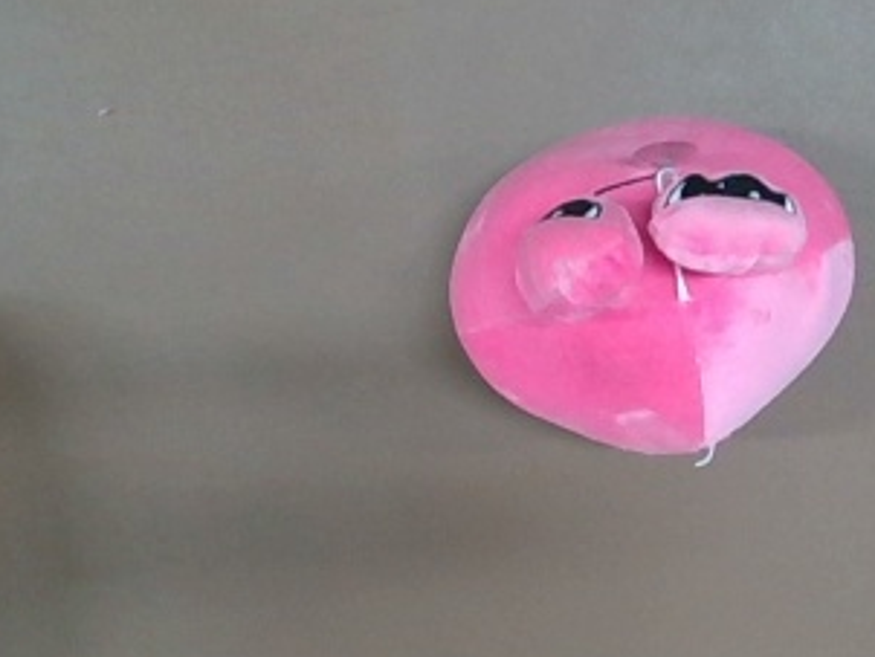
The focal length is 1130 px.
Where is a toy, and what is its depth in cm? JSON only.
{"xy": [653, 287], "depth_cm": 44.2}
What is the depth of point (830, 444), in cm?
60.4
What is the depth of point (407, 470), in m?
0.618
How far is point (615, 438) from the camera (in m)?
0.505
